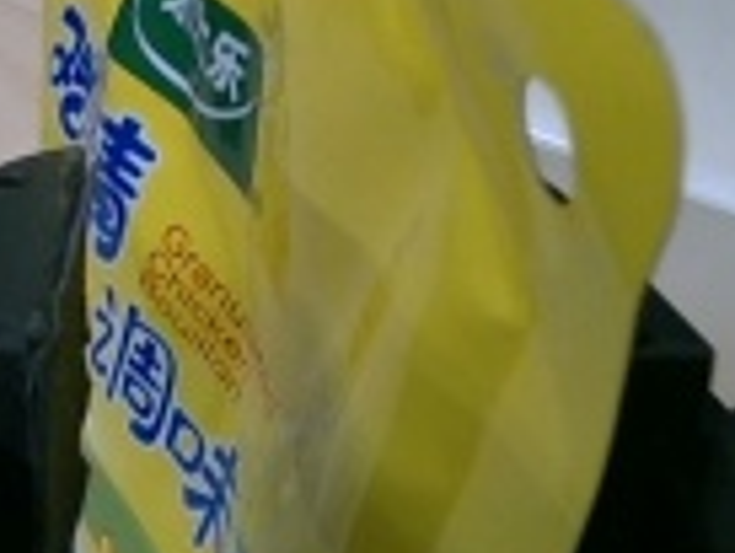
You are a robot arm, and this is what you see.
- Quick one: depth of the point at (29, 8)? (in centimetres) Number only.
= 40.1
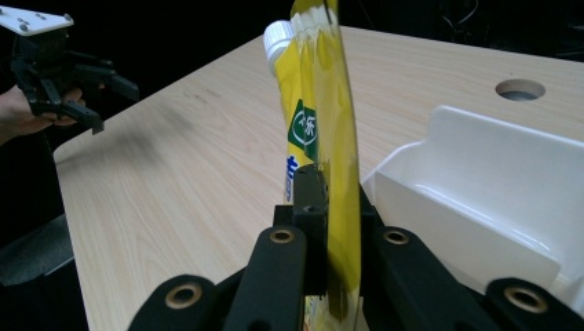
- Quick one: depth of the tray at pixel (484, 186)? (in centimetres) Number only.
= 23.8
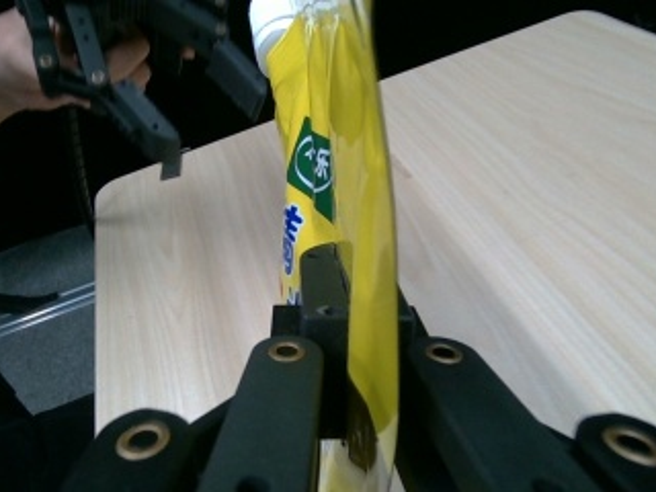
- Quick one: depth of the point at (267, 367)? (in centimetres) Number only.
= 6.5
